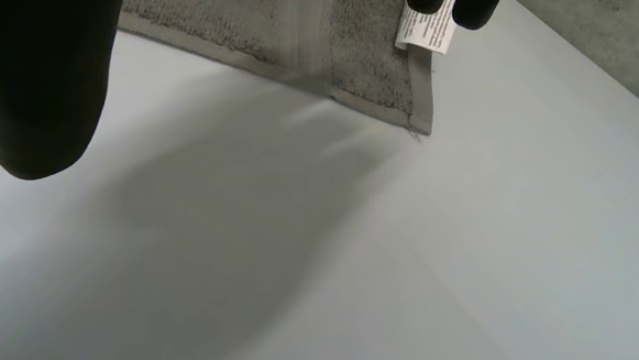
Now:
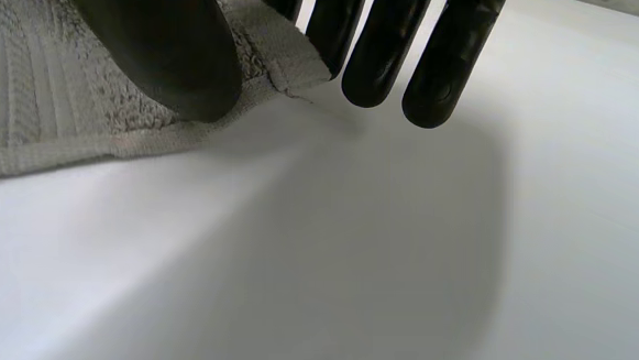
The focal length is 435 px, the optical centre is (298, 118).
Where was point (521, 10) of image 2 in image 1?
[512, 27]
